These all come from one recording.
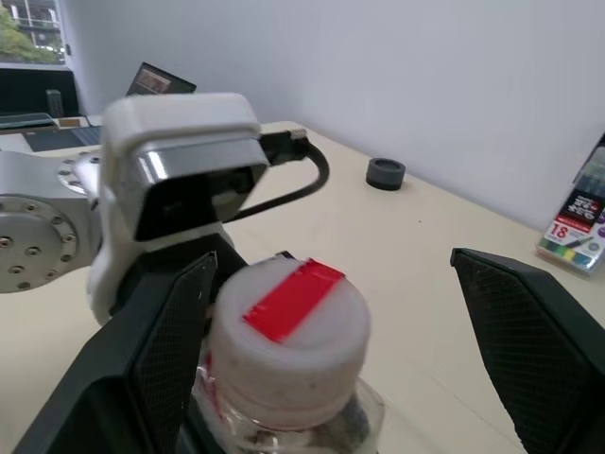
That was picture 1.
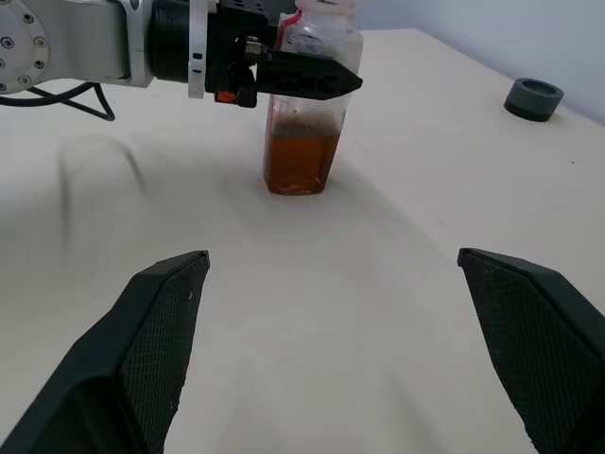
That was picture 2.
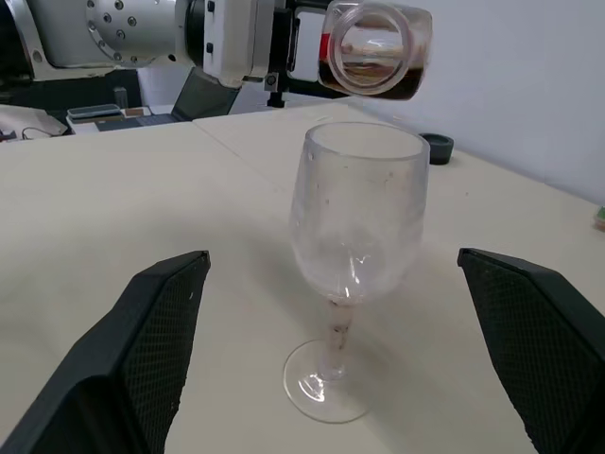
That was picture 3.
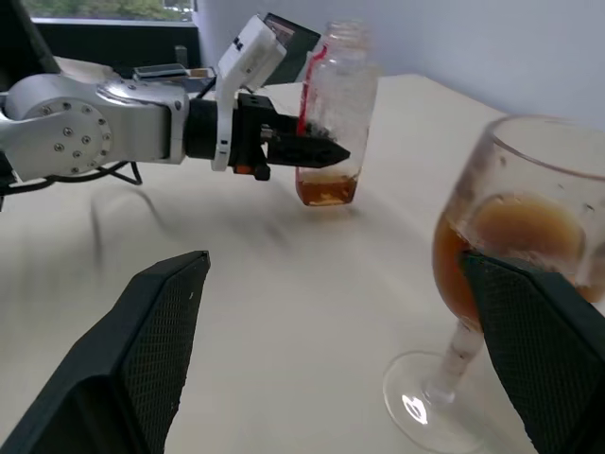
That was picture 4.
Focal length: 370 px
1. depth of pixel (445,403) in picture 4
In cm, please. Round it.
23 centimetres
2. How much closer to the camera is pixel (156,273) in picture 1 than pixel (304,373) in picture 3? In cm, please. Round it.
19 centimetres
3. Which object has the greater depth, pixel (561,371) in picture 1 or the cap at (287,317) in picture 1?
the cap at (287,317) in picture 1
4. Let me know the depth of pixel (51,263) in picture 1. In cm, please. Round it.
19 centimetres
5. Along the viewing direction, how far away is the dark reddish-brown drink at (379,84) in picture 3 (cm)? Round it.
17 centimetres
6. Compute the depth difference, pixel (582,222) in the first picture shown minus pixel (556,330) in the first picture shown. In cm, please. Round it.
42 centimetres
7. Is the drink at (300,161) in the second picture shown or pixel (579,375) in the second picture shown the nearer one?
pixel (579,375) in the second picture shown
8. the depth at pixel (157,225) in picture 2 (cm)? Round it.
25 centimetres
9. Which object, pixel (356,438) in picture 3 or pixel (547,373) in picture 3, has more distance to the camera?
pixel (356,438) in picture 3
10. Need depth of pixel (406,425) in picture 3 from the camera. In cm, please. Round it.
24 centimetres
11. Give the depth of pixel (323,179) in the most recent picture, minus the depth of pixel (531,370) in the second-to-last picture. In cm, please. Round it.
29 centimetres
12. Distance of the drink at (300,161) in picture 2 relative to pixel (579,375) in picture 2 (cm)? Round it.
23 centimetres
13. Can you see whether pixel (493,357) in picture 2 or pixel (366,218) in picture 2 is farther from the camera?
pixel (366,218) in picture 2
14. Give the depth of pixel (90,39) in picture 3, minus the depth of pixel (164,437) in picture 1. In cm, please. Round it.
18 centimetres
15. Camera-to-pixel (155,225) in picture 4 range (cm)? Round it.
34 centimetres
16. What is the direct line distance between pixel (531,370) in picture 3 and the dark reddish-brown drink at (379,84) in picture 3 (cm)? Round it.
14 centimetres
